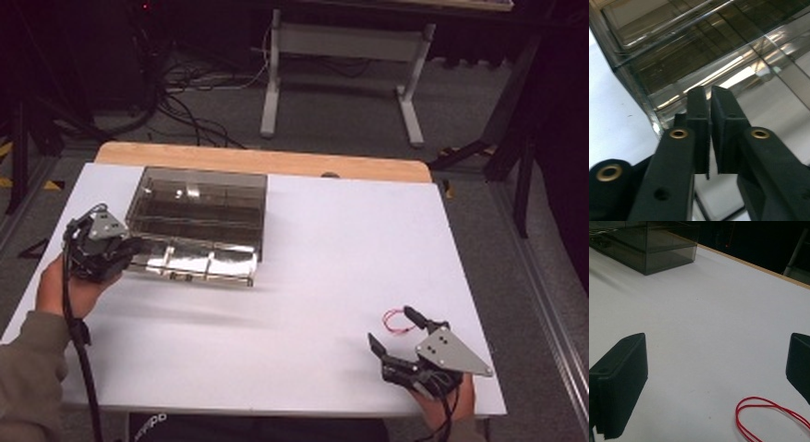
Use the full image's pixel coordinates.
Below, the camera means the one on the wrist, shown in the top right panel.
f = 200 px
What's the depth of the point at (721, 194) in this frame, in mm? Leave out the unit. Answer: 159
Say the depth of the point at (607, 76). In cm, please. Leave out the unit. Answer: 23.5
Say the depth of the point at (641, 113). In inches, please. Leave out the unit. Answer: 8.0
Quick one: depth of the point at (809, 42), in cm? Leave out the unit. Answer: 21.8
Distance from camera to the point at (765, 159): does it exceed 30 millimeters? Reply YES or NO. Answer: YES
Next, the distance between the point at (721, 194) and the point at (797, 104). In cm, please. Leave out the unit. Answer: 10.7
